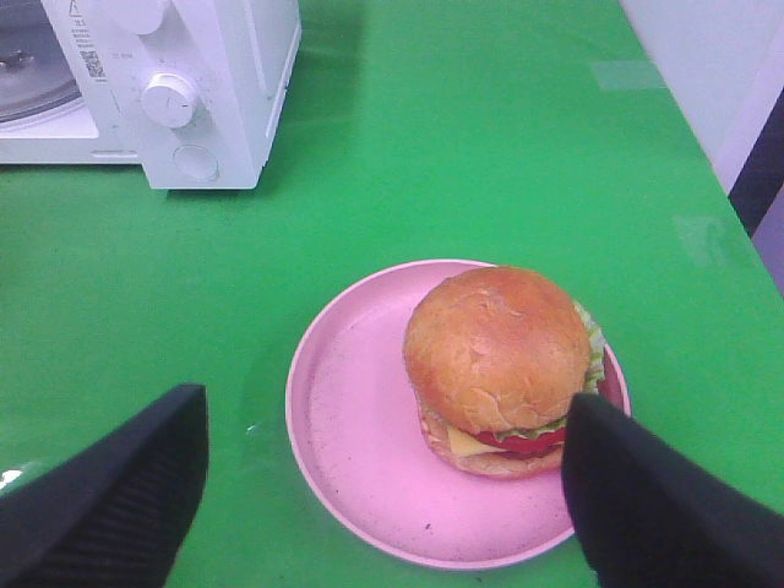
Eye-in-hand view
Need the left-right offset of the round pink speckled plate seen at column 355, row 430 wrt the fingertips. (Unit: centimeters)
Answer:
left: 1.8 cm
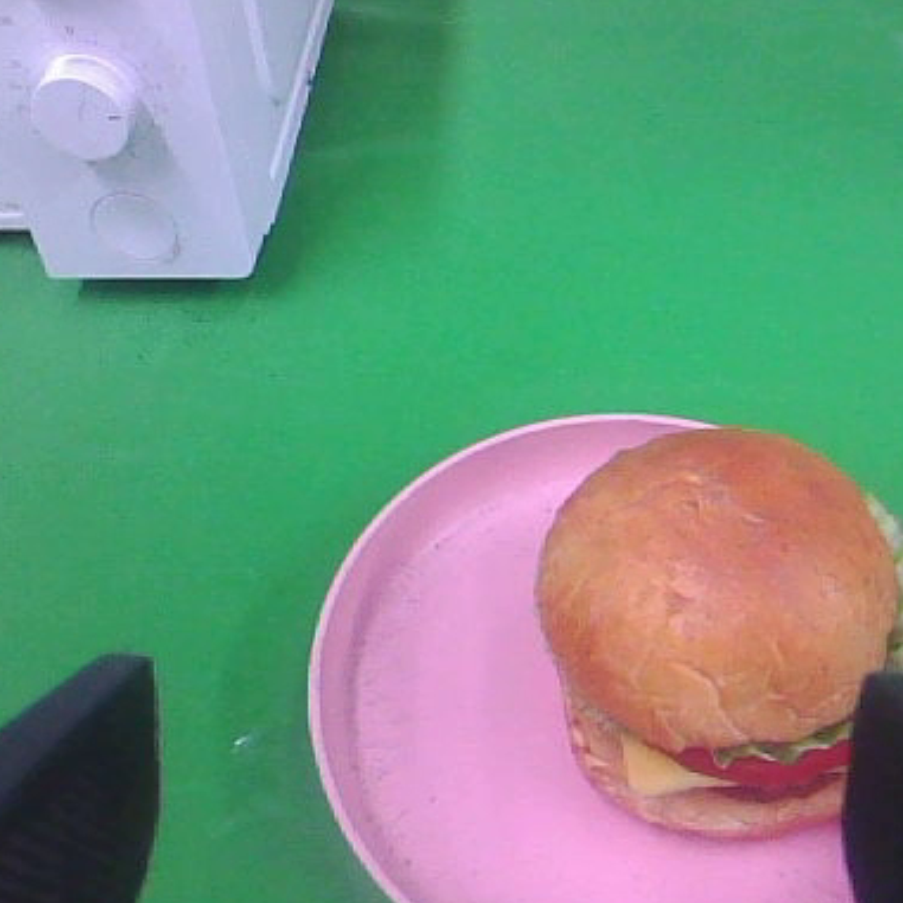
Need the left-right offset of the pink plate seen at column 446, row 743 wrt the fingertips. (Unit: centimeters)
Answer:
left: 1.7 cm
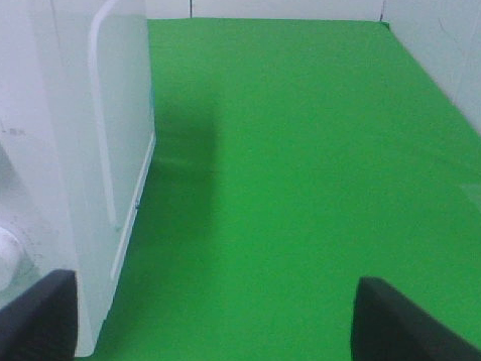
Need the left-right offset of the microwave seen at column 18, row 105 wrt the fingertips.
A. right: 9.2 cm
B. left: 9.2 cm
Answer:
B.
